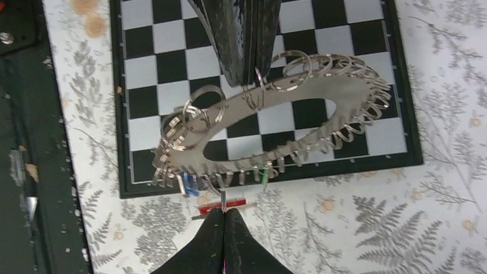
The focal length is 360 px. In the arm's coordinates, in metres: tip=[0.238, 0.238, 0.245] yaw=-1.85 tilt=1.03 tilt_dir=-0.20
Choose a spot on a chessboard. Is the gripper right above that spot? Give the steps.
Chessboard: pixel (338, 19)
Going straight down, the gripper lands at: (258, 223)
Offset right in the picture ≈ 0.090 m
Offset up in the picture ≈ 0.214 m
Picture right, in the arm's axes = (cos(yaw), sin(yaw)) = (cos(-1.85), sin(-1.85)) = (-0.276, -0.961)
Picture up, in the arm's axes = (-sin(yaw), cos(yaw)) = (0.961, -0.276)
Move = offset right * picture right + offset up * picture up = 0.090 * (-0.276, -0.961) + 0.214 * (0.961, -0.276) = (0.181, -0.146) m
Target = tip + move = (0.238, 0.238) + (0.181, -0.146) = (0.419, 0.092) m
Length of the move = sqrt(0.181^2 + (-0.146)^2) = 0.233 m
Lined up (within 0.02 m)? 0.233 >= 0.02, so no
